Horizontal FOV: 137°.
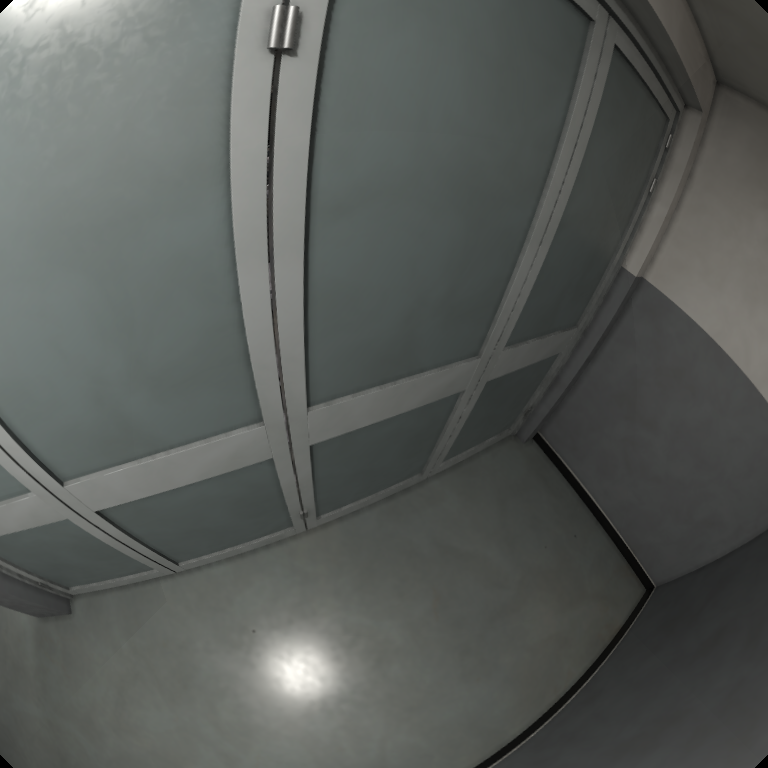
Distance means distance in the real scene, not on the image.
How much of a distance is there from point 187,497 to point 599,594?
2.81 m

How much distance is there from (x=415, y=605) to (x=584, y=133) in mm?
2470

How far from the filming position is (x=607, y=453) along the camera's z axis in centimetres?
204.1

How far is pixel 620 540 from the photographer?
6.465ft

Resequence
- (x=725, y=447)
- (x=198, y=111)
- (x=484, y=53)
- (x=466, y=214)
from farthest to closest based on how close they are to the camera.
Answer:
(x=725, y=447) > (x=466, y=214) > (x=484, y=53) > (x=198, y=111)

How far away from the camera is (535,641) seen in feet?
4.92

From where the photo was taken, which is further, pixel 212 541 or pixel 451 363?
pixel 212 541

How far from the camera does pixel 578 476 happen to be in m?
2.33

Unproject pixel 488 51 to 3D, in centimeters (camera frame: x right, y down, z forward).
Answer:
(24.7, -78.7, 43.8)

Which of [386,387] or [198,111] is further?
[386,387]

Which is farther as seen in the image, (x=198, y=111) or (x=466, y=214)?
(x=466, y=214)

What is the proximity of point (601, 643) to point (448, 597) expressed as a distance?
135.4 centimetres

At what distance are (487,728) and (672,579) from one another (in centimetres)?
181.9

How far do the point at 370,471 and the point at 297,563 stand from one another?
2.605 feet

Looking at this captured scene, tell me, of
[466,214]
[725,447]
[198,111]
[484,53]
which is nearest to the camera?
[198,111]

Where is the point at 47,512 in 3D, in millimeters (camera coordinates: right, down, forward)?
(-1271, 486, 660)

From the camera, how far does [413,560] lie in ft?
6.16

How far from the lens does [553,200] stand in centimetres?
88.3

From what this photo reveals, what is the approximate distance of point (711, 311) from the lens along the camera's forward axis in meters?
1.13

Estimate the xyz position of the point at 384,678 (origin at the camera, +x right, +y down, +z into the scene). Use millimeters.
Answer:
(3, 1707, 1314)

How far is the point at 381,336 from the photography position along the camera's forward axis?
1.01m

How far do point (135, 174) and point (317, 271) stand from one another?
0.47m

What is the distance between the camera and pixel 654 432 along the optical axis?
1650mm
